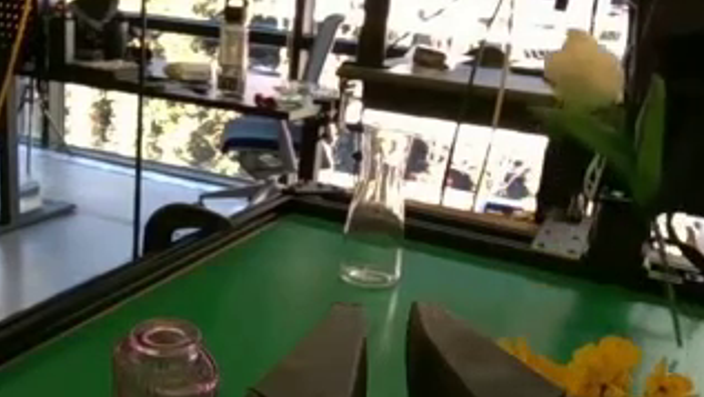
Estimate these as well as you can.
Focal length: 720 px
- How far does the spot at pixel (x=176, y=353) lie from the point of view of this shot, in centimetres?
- 33.1 centimetres
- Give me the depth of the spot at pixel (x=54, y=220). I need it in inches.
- 122.6 inches
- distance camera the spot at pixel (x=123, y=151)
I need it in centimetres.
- 386.5 centimetres
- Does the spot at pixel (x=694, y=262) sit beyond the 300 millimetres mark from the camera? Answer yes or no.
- yes
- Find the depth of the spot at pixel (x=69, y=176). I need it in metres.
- 3.744 metres
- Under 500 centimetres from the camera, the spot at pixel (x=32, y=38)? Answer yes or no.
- yes
